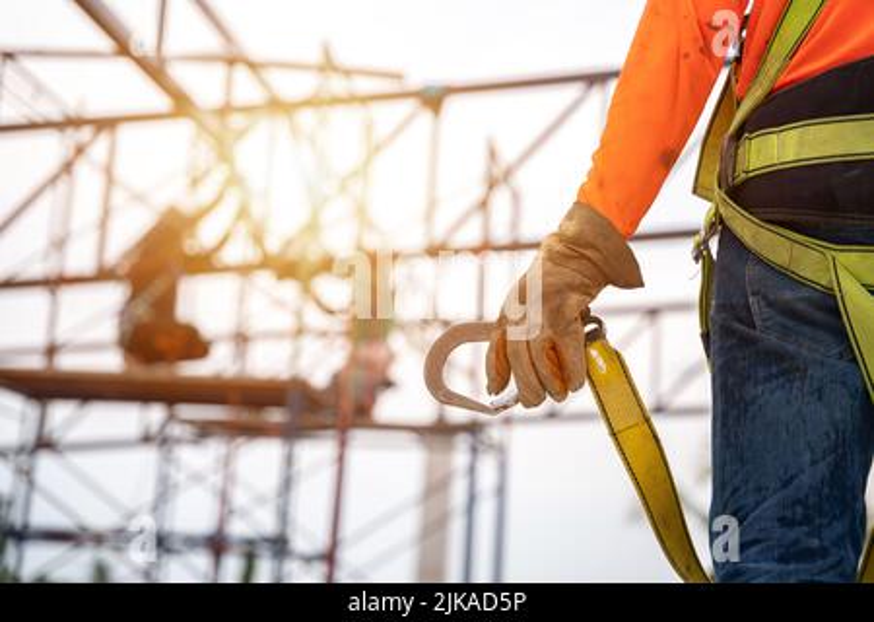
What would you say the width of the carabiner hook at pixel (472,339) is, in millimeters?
95
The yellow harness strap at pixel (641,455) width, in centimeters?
4.1
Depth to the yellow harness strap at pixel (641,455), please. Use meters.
1.702
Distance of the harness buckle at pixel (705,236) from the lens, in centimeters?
172.6
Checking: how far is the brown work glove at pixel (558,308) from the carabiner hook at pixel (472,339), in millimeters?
95
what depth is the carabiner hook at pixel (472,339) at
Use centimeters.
169.7
